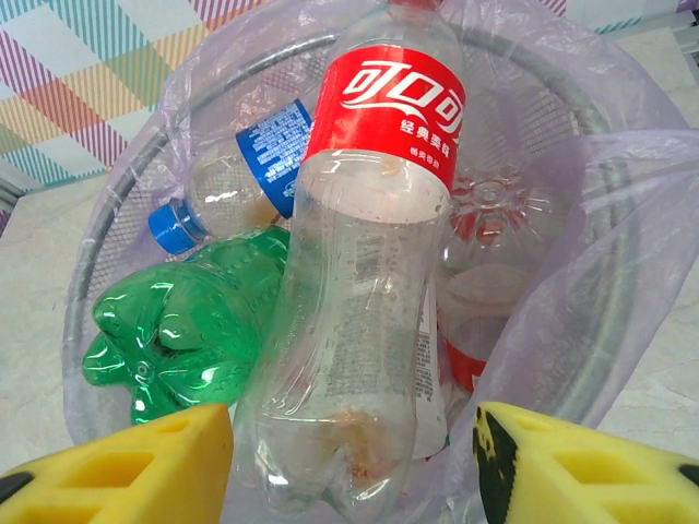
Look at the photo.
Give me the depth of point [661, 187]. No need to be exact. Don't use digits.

Fourteen centimetres

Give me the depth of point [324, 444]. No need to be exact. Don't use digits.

Thirteen centimetres

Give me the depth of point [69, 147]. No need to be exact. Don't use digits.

Seventy-seven centimetres

